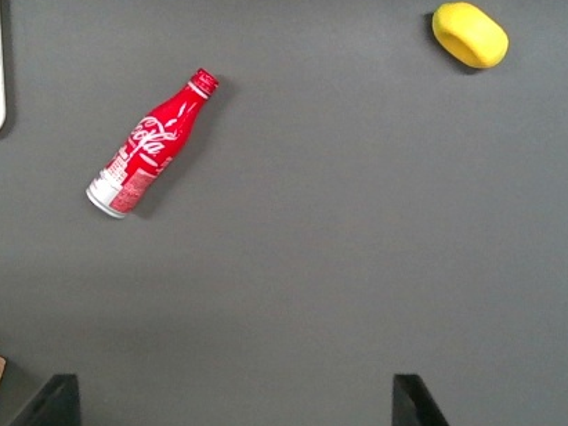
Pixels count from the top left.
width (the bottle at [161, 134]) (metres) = 0.051
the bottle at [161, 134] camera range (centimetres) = 55.9
